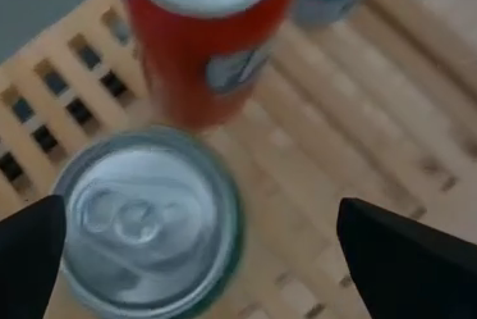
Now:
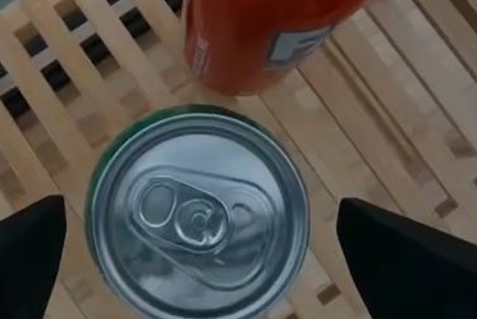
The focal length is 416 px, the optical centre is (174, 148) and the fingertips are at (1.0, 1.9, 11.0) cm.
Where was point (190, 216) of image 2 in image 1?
[128, 218]
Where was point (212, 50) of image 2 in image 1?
[167, 86]
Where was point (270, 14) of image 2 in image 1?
[201, 48]
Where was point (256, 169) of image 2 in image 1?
[184, 172]
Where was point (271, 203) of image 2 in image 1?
[200, 198]
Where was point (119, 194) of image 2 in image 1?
[72, 209]
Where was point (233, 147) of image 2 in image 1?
[162, 156]
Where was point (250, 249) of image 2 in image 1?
[185, 241]
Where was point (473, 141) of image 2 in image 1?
[437, 155]
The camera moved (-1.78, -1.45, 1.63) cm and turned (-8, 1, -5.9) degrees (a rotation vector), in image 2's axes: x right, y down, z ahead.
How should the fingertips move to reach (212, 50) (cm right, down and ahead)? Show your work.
In image 1: (167, 86)
Lens distortion: small
Corrected for the turn = (167, 86) rotated by (8, -1, 5.9) degrees = (169, 24)
Parallax in x = 169 - 212 = -43 px
Pixels from centre = 169 - 174 = -5 px
Depth = (focal length × move right - pixels from centre × move ahead) / parallax = (416 × (-1.78) - (-5) × 1.63) / (-43) = (-740.48 - (-8.15)) / (-43) = -732.33 / (-43) = 17.0 cm
Right of the camera = (x - centre x) × depth / focal length = (212 - 174) × 17.0 / 416 = 1.6 cm
Down from the camera = (y - centre y) × depth / focal length = (50 - 148) × 17.0 / 416 = -4.0 cm
From the fingertips = (right, down, depth) - fingertips = (1.6, -4.0, 17.0) - (1.0, 1.9, 11.0) = (0.6, -5.9, 6.0) cm
If I closed now, would that point be between the fingertips? no
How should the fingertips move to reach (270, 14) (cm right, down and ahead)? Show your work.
In image 1: (201, 48)
Lens distortion: small
Corrected for the turn = (201, 48) rotated by (8, -1, 5.9) degrees = (208, -13)
Parallax in x = 208 - 270 = -62 px
Pixels from centre = 208 - 174 = 34 px
Depth = (focal length × move right - pixels from centre × move ahead) / parallax = (416 × (-1.78) - 34 × 1.63) / (-62) = (-740.48 - 55.42) / (-62) = -795.9 / (-62) = 12.8 cm
Right of the camera = (x - centre x) × depth / focal length = (270 - 174) × 12.8 / 416 = 3.0 cm
Down from the camera = (y - centre y) × depth / focal length = (14 - 148) × 12.8 / 416 = -4.1 cm
From the fingertips = (right, down, depth) - fingertips = (3.0, -4.1, 12.8) - (1.0, 1.9, 11.0) = (2.0, -6.0, 1.8) cm
If I closed now, would that point be between the fingertips? no
